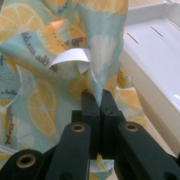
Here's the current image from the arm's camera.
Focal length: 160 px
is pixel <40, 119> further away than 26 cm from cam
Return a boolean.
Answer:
false
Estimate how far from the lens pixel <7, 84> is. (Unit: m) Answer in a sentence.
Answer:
In this image, the depth of pixel <7, 84> is roughly 0.18 m.
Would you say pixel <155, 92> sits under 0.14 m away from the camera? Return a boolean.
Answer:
false
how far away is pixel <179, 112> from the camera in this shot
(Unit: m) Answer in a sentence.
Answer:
The distance from the camera to pixel <179, 112> is 0.23 m.
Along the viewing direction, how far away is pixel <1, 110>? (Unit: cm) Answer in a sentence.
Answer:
Pixel <1, 110> appears at a camera distance of 17 cm.
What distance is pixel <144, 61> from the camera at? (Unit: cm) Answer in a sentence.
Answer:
The range from the camera to pixel <144, 61> is 28 cm.
